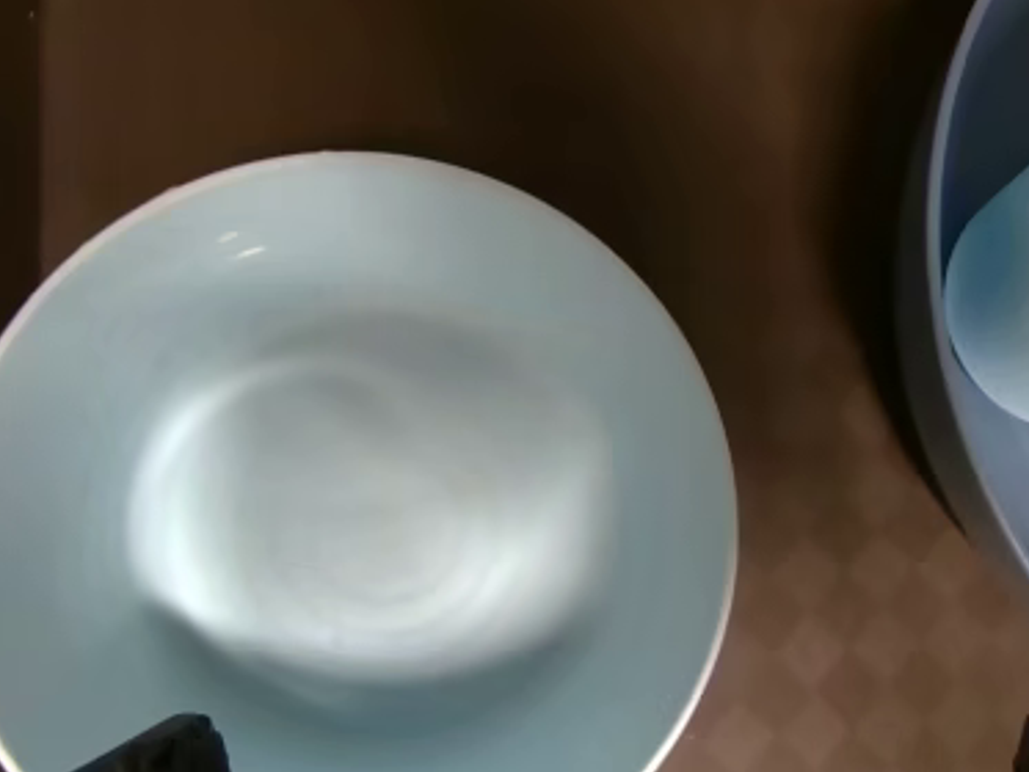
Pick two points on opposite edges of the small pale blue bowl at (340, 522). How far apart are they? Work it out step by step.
Actual size ~ 12.2 cm
Edges: (12, 324), (672, 742)
Size in the image = sqrt((672 - 12)**2 + (742 - 324)**2) = 781 px
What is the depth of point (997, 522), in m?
0.157
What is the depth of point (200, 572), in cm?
17.6
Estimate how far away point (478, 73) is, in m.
0.194
